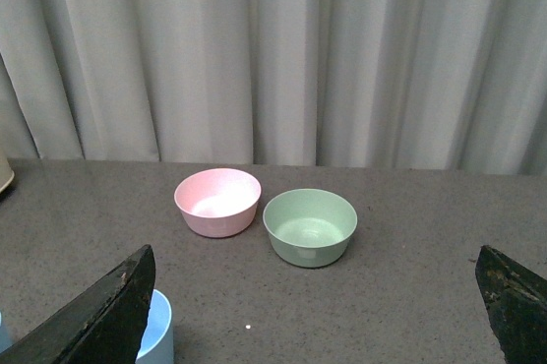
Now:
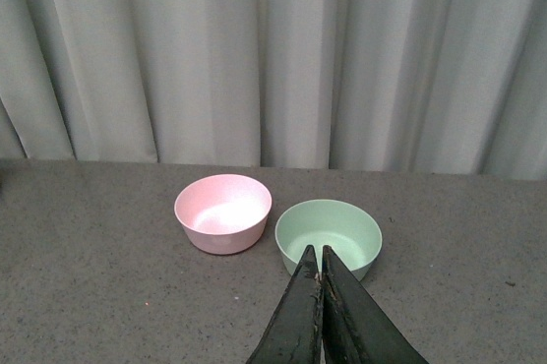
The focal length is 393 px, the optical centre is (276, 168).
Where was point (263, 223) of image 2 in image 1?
[253, 210]
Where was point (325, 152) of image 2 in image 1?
[312, 151]
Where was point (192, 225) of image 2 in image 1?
[190, 210]
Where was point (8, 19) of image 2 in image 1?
[27, 31]
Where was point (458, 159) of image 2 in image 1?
[434, 156]
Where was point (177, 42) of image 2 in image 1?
[177, 51]
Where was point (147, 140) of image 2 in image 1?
[149, 140]
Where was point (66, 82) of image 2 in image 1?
[77, 87]
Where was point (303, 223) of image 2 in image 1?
[289, 210]
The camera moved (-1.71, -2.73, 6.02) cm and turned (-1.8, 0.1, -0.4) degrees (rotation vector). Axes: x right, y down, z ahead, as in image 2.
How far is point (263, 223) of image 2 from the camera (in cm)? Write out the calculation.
Match in image 1: (253, 210)
Lens distortion: small
Without the rotation = (253, 210) rotated by (1.8, -0.1, 0.4) degrees = (252, 197)
Disparity in y = 197 − 223 = -26 px
Pixels from centre = 197 − 168 = 29 px
Depth = (focal length × move down − pixels from centre × move ahead) ÷ disparity = (393 × (-2.73) − 29 × 6.02) ÷ (-26) = (-1072.89 − 174.58) ÷ (-26) = -1247.47 ÷ (-26) = 48.0 cm
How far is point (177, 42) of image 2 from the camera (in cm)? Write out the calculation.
Match in image 1: (177, 51)
Lens distortion: small
Without the rotation = (177, 51) rotated by (1.8, -0.1, 0.4) degrees = (176, 37)
Disparity in y = 37 − 42 = -5 px, too small to triangulate
Estimated depth ≈ 55.4 cm
